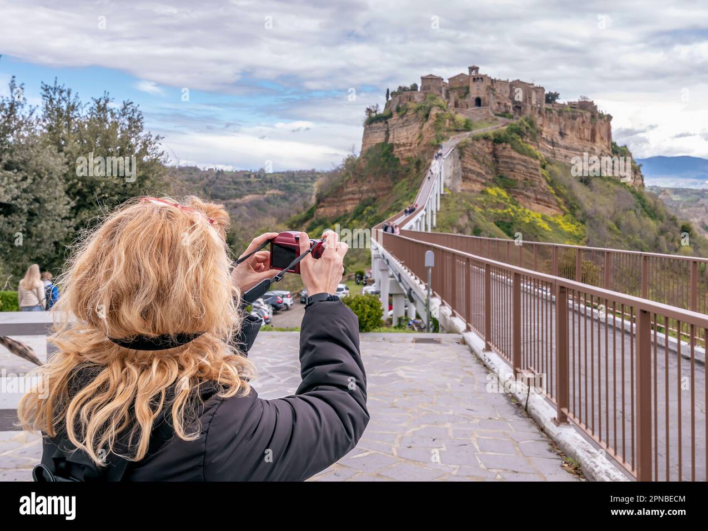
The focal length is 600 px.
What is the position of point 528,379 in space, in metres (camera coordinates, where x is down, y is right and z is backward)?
(1.07, 1.64, -5.61)

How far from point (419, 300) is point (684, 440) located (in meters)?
10.7

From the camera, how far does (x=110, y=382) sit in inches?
53.9

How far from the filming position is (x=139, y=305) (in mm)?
1357

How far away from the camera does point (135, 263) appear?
1393mm

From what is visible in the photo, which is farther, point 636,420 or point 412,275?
point 412,275

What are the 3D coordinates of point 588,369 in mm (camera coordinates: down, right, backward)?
(771, 1744, -4453)

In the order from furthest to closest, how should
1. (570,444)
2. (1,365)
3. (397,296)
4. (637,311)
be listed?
(397,296), (1,365), (570,444), (637,311)

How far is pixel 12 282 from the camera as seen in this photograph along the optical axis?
22252mm

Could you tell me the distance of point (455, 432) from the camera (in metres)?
4.92

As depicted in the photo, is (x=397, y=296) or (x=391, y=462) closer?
(x=391, y=462)

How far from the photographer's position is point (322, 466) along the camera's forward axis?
1.55 m

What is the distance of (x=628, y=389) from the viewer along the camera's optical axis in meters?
5.60

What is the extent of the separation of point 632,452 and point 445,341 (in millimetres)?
5579

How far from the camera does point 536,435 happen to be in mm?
4792

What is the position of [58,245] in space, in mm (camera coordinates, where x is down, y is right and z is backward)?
(-675, -10120, -20461)

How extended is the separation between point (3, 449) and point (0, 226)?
14.3m

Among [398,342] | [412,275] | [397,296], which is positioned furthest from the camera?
[397,296]

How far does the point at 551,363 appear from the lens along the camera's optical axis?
201 inches

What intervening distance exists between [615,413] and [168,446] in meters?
3.29

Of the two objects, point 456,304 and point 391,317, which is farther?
point 391,317

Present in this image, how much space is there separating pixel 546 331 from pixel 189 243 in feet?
14.7

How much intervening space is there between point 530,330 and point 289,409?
4768 mm
